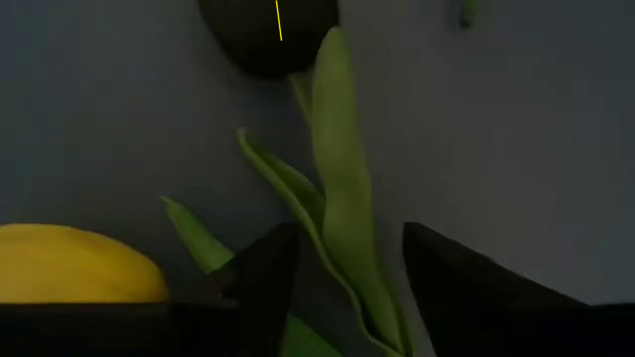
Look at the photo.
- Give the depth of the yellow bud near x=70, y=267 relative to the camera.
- around 6.0 centimeters
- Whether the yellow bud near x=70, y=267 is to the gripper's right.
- no
